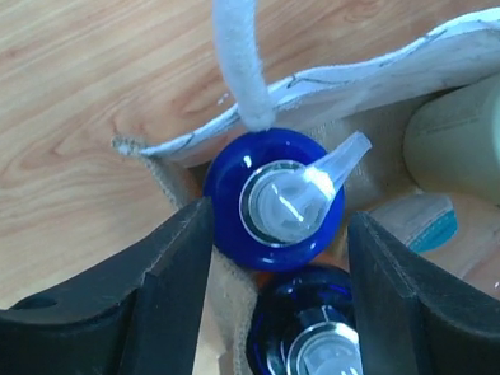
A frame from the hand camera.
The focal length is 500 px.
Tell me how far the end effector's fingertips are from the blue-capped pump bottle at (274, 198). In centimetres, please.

0.6 cm

